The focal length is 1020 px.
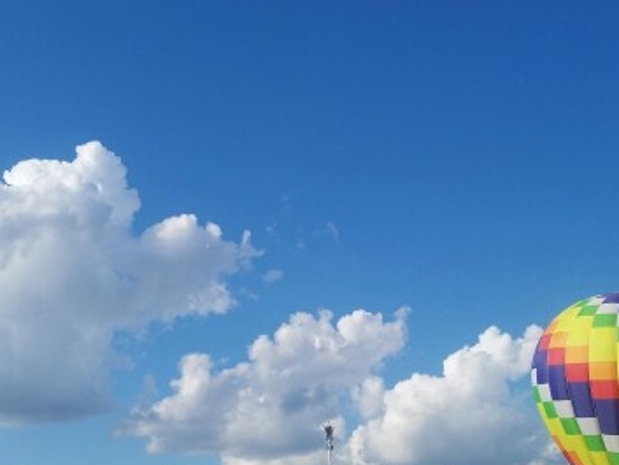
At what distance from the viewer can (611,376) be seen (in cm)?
5489

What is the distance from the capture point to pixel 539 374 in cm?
5947

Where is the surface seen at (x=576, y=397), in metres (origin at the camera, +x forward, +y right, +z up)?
(56.14, 14.60, -9.05)

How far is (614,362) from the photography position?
2165 inches

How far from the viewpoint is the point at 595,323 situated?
5687 cm

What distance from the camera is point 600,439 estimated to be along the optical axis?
55533mm

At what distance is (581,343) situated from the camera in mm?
56735

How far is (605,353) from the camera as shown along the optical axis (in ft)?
182

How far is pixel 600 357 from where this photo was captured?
55.5m

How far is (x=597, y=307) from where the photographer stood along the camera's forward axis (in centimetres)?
5820
